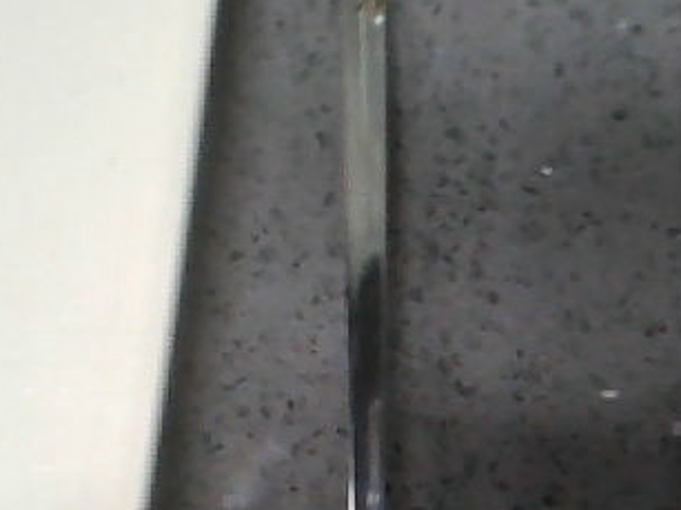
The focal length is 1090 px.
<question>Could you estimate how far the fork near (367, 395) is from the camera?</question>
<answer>19.9 centimetres</answer>
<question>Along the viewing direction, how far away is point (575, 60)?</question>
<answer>20.9 centimetres</answer>
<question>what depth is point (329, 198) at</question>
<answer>20.6 centimetres</answer>
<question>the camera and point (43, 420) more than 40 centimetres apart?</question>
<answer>No</answer>
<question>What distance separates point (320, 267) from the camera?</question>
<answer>20.4 centimetres</answer>
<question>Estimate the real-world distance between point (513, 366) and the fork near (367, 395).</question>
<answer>2.8 centimetres</answer>
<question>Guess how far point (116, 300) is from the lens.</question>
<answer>20.3 centimetres</answer>
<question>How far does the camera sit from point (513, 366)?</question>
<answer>19.9 centimetres</answer>
